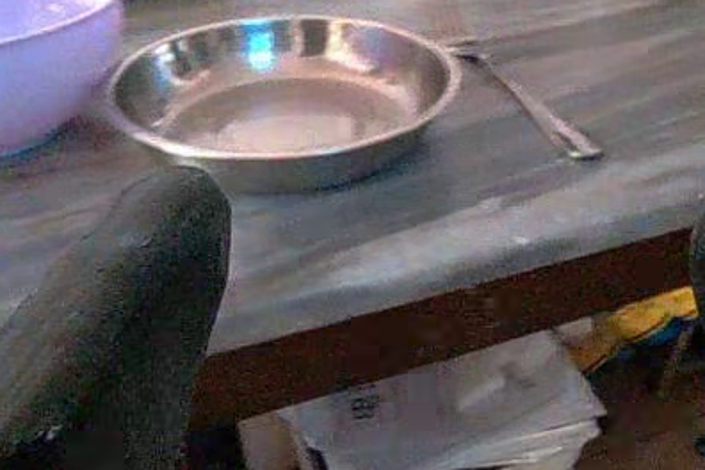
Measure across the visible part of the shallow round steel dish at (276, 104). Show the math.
True span ≈ 14.3 cm
Edges: (109, 104), (447, 104)
Span in the image = 447 - 109 = 338 px
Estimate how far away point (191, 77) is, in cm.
35.1
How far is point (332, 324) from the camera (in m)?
0.26
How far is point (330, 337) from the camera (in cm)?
25.7
